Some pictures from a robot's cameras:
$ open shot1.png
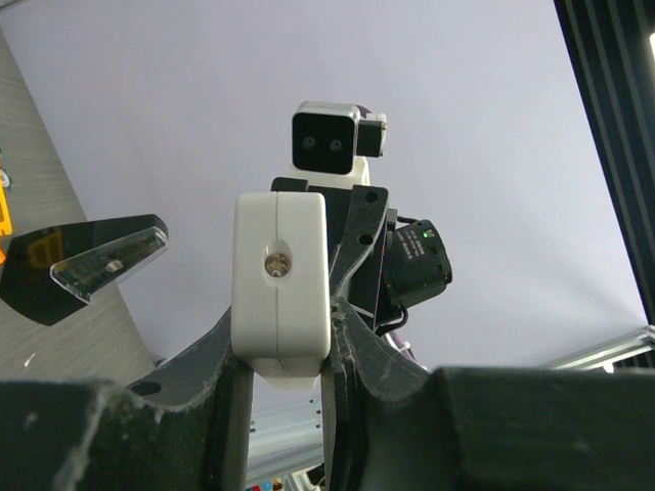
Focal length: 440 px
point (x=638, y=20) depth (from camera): 82.7 in.
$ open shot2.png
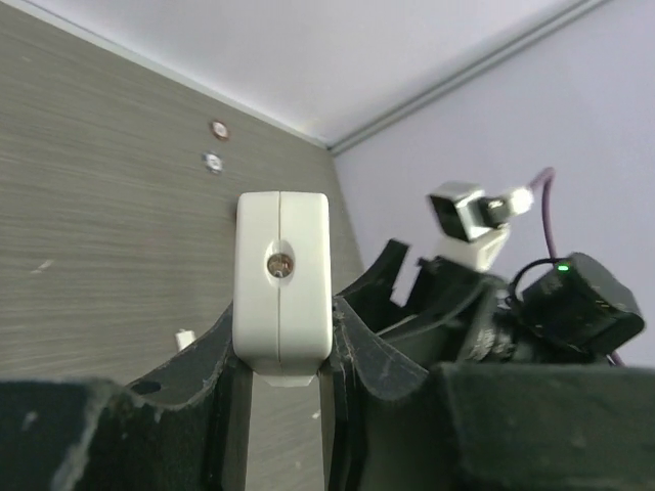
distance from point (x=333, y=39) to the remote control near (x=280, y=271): 30.0 in.
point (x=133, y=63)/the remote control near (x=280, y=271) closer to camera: The remote control near (x=280, y=271).
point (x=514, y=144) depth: 34.8 in.
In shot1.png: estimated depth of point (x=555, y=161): 33.4 in.
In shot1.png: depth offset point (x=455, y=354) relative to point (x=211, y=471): 32.7 in.
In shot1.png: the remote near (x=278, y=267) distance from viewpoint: 3.5 in.
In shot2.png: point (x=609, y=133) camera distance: 31.5 in.
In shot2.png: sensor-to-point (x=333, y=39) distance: 30.0 in.
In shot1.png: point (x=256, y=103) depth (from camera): 31.6 in.
